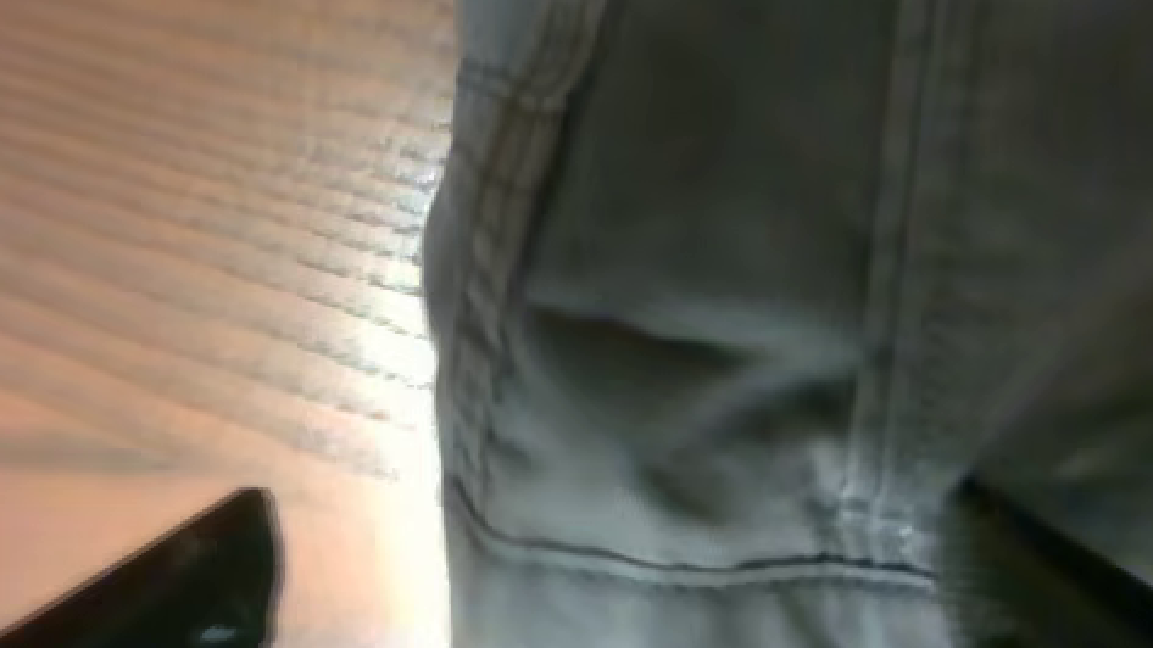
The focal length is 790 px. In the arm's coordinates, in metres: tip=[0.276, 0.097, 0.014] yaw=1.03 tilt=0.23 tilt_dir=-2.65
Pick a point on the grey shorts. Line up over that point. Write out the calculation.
Grey shorts: at (910, 215)
Going straight down, the gripper lands at: (630, 459)
Offset right in the image ≈ 0.035 m
Offset up in the image ≈ 0.037 m
Image right, in the arm's axes = (cos(yaw), sin(yaw)) = (cos(1.03), sin(1.03)) = (0.515, 0.857)
Image up, in the arm's axes = (-sin(yaw), cos(yaw)) = (-0.857, 0.515)
Move = offset right × image right + offset up × image up = 0.035 × (0.515, 0.857) + 0.037 × (-0.857, 0.515) = (-0.014, 0.049) m
Target = tip + move = (0.276, 0.097) + (-0.014, 0.049) = (0.262, 0.146) m
Length of the move = √((-0.014)² + 0.049²) = 0.051 m
Lined up before the move (within 0.02 m)? 0.051 ≥ 0.02, so no
